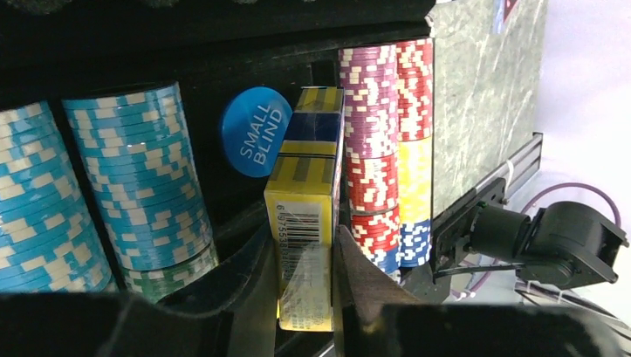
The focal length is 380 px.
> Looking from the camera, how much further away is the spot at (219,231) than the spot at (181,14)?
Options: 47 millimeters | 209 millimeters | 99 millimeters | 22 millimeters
47 millimeters
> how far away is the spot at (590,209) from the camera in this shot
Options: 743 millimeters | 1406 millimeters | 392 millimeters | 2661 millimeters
392 millimeters
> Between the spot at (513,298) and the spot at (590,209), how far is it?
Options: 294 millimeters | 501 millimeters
294 millimeters
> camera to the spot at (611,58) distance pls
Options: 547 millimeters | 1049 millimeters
547 millimeters
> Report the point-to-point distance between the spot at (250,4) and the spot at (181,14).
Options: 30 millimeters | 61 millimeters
30 millimeters
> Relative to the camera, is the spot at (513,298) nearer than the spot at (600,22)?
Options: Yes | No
No
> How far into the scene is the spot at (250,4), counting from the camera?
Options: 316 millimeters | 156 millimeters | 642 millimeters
156 millimeters
